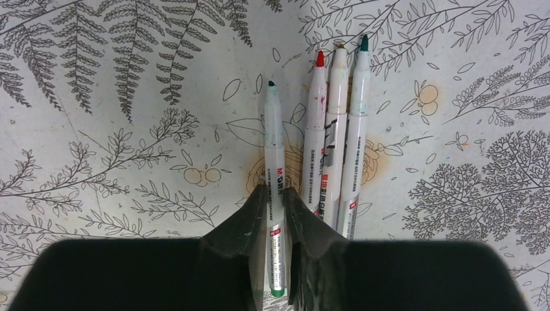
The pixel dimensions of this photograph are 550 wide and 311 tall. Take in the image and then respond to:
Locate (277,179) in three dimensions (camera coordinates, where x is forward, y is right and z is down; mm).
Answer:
(145, 0, 11)

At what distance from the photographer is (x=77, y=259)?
33 mm

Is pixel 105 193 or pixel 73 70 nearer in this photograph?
pixel 73 70

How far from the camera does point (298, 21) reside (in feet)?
0.41

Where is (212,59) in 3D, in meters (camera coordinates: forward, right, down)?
(0.126, -0.029, -0.045)

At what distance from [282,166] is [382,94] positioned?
6.2cm

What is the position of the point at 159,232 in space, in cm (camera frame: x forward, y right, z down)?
(15.8, -6.7, 4.2)

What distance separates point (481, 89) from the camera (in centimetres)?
14.6

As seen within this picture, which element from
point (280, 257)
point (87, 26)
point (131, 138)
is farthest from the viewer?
point (280, 257)

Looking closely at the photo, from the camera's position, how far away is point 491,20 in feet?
0.44

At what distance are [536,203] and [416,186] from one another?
88 mm

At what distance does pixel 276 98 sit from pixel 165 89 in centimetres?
5.1

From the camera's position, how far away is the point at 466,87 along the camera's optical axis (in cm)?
14.4

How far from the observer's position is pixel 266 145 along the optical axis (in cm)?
14.1

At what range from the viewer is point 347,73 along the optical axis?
129 millimetres

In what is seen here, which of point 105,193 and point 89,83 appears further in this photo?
point 105,193

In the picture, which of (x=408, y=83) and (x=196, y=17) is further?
(x=408, y=83)

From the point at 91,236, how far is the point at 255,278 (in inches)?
4.82

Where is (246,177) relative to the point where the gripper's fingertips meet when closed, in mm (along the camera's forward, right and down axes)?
(1, -16, -8)

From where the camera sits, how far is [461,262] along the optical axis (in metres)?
0.03

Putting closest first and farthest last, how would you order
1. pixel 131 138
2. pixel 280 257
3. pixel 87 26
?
pixel 87 26 < pixel 131 138 < pixel 280 257

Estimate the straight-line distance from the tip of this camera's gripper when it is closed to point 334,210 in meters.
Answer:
0.04

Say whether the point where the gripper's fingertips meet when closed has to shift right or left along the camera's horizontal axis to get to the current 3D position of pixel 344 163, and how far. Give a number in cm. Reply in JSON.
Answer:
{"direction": "right", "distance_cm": 3.6}

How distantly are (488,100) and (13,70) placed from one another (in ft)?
0.75

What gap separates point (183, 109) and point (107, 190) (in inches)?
2.37

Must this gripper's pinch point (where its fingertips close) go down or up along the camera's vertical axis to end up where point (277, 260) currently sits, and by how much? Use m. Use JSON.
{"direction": "down", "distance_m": 0.042}

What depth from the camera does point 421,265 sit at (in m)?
0.03
